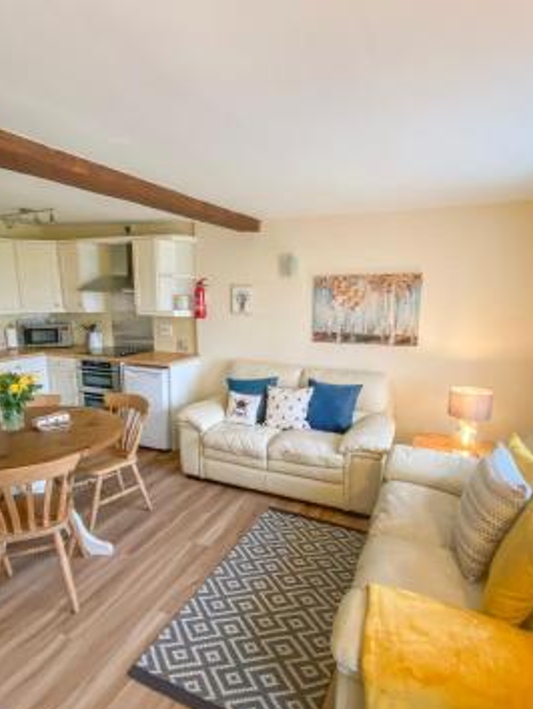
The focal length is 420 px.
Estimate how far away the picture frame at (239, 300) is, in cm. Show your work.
Edge pixels: (241, 284), (241, 315)
True span ≈ 31.0 cm
Span in pixels = 315 − 284 = 31 px
Distance = focal length × true span ÷ span in pixels = 420 × 31.0 ÷ 31 = 420.0 cm
